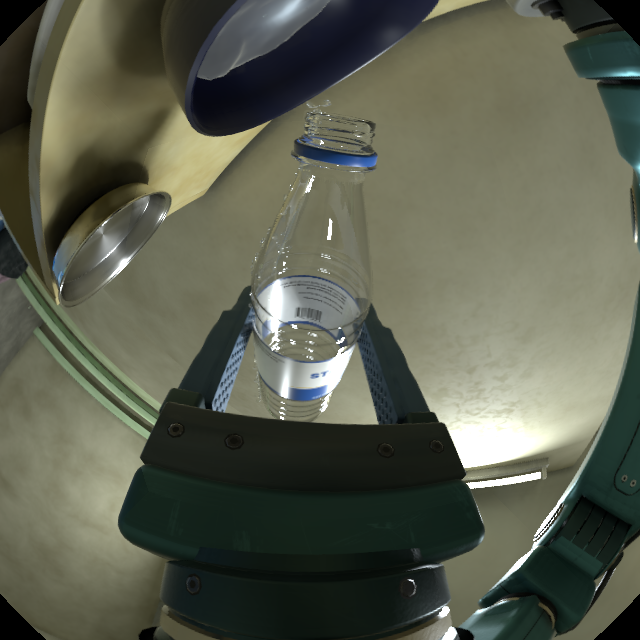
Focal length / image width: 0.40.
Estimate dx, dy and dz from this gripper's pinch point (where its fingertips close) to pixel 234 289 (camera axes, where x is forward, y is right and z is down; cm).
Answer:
(28.6, -15.1, -4.6)

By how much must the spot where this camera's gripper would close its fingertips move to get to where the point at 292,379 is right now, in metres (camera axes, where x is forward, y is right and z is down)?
(-0.031, -0.007, 0.044)

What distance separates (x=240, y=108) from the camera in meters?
0.082

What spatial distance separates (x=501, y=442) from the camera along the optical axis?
23.17 inches

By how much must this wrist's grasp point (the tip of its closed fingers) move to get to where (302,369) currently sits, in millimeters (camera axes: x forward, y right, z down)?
(-41, 0, 36)

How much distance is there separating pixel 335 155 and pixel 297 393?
0.418 feet

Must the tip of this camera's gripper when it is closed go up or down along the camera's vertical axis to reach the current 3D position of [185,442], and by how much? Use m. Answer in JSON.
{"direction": "down", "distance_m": 0.040}

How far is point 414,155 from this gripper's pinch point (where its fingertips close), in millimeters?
208

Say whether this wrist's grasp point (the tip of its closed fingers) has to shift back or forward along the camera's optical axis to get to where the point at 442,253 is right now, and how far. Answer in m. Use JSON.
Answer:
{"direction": "forward", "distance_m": 0.125}

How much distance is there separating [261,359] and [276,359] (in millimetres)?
19

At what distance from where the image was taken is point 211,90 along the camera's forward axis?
0.068 m

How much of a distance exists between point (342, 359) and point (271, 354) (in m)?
0.037

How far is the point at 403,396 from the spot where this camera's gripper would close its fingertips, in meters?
0.097

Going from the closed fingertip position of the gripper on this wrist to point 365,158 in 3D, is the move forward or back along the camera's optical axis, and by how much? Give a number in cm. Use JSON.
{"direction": "back", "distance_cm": 9.9}

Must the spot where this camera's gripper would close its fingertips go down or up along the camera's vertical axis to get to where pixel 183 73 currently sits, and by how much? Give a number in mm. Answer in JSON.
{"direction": "up", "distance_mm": 45}

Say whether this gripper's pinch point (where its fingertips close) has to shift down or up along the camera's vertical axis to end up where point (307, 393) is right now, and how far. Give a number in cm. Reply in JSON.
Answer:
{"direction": "down", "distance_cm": 5.6}

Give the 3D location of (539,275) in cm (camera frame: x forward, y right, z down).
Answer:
(25.5, 30.4, -6.2)

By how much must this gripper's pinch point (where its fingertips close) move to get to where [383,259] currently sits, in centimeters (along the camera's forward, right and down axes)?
(15.9, 9.4, -7.0)

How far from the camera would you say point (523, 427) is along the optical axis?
505 millimetres

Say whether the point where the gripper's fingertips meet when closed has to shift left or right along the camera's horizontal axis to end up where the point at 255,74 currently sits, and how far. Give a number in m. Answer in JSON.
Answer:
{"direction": "left", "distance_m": 0.023}
